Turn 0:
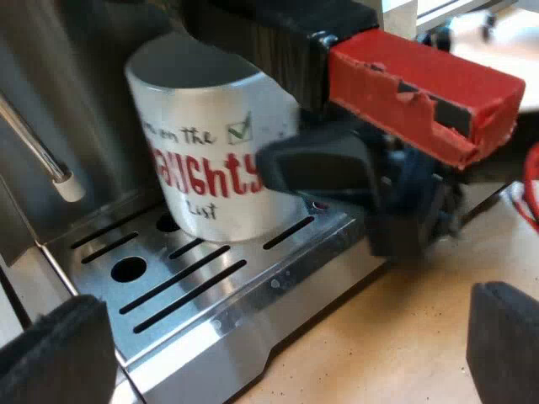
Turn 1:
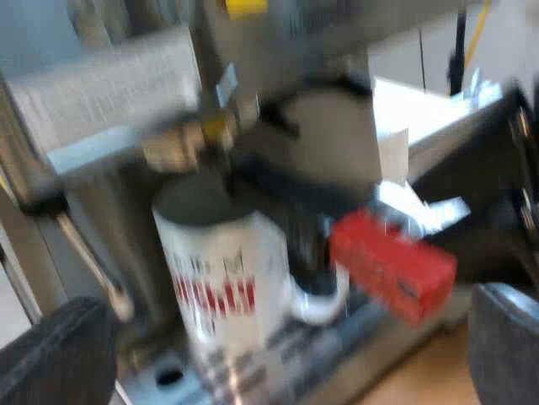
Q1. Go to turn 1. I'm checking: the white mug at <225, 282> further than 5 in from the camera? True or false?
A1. True.

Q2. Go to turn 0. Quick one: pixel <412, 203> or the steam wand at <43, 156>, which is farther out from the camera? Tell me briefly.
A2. The steam wand at <43, 156>, by depth.

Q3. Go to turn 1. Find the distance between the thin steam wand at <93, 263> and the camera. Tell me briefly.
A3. Its depth is about 13.0 in.

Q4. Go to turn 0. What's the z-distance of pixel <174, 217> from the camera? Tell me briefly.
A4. The camera is 11.4 in from pixel <174, 217>.

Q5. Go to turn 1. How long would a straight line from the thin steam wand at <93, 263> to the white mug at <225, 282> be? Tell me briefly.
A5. They're about 3.5 in apart.

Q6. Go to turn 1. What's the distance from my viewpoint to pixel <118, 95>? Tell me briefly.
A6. Somewhere near 7.6 in.

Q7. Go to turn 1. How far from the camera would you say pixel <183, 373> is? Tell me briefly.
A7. About 13.2 in.

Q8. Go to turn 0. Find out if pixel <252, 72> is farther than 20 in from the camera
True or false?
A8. False.

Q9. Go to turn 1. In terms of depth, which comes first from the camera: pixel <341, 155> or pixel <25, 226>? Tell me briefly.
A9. Going with pixel <25, 226>.

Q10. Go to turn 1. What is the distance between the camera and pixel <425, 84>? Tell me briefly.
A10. The camera is 60.2 in from pixel <425, 84>.

